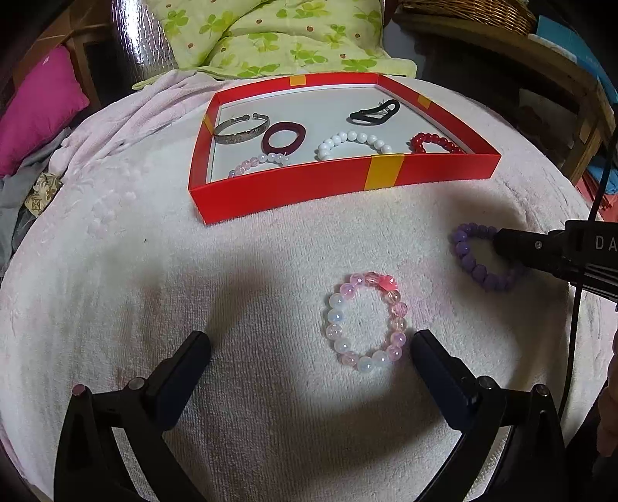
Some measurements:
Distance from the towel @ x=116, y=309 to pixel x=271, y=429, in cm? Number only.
12.6

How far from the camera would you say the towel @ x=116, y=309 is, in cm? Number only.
11.9

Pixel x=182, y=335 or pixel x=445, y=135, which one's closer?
pixel x=182, y=335

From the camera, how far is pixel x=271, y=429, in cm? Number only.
8.6

